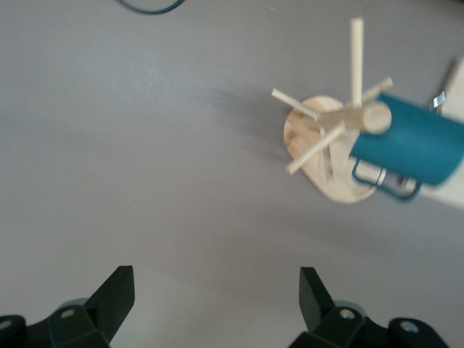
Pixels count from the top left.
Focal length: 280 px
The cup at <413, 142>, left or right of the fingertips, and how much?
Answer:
Best guess: 7.3 inches right.
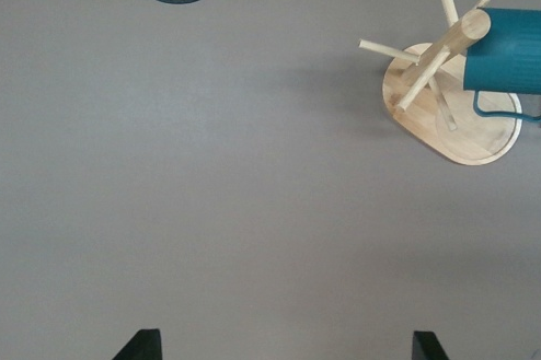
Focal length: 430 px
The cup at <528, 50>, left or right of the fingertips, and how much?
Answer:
Best guess: 8.0 inches right.
